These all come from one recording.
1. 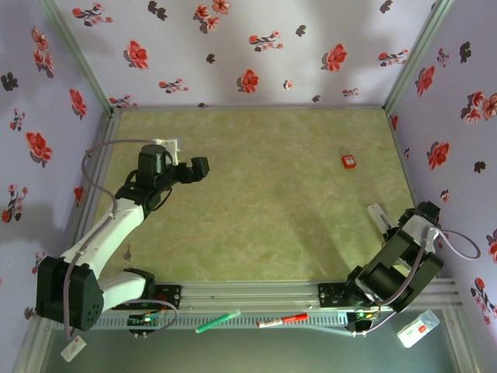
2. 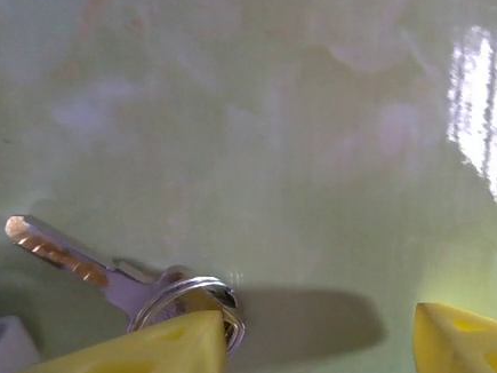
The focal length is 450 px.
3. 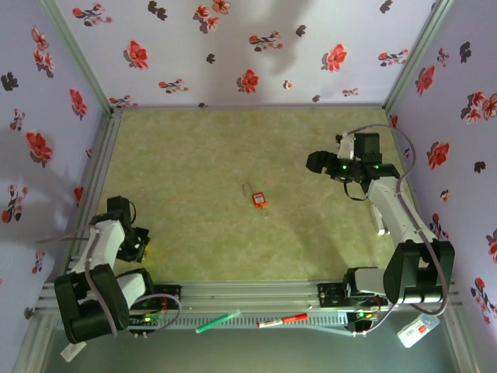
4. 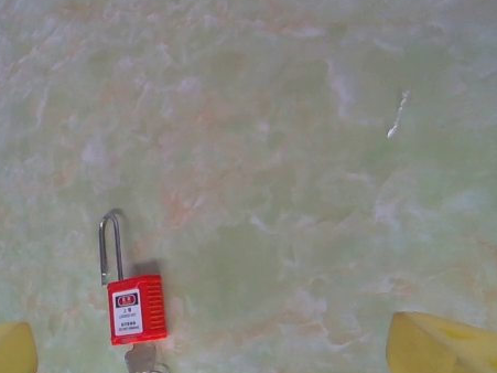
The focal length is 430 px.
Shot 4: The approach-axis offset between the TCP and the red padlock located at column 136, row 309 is 16.6 cm.
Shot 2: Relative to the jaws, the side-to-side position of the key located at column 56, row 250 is 5.6 cm to the left.
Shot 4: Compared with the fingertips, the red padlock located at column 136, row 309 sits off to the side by 4.9 cm to the left.
